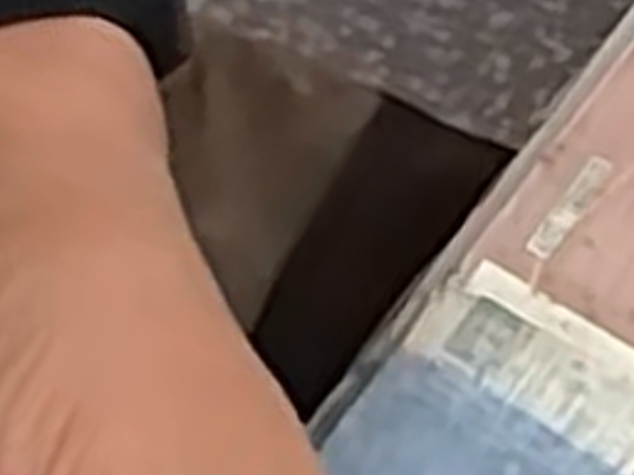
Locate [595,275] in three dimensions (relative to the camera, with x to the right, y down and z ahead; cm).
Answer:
(5.2, 0.7, 33.5)

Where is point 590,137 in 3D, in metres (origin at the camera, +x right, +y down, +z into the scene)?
(0.053, -0.020, 0.349)

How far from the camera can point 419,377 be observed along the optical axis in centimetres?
33.0

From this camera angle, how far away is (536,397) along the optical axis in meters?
0.33

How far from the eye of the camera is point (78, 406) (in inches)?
9.50

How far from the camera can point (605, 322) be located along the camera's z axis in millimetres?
330

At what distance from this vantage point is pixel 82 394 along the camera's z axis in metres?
0.24

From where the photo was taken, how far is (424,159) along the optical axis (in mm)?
490

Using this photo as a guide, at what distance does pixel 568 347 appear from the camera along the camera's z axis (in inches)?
12.96

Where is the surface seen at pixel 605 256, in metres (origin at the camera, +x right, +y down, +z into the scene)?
(0.055, 0.003, 0.338)

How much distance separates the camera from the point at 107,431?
240 millimetres

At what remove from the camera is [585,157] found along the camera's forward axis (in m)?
0.35
